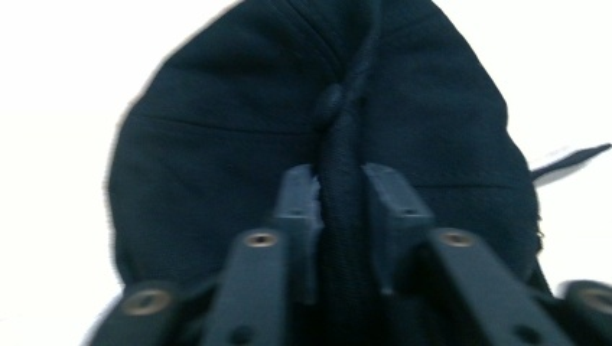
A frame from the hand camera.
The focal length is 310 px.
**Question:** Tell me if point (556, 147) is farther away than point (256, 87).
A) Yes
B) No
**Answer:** A

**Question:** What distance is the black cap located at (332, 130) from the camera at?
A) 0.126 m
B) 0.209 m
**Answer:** A

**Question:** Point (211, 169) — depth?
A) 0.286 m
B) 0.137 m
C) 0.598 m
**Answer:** B

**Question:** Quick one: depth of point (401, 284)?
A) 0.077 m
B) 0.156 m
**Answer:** A

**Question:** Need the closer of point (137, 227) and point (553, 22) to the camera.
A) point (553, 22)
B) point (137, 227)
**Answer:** B

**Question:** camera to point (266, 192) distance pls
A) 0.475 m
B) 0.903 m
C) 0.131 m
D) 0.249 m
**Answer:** C

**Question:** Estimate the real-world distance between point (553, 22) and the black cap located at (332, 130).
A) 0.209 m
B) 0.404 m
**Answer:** A

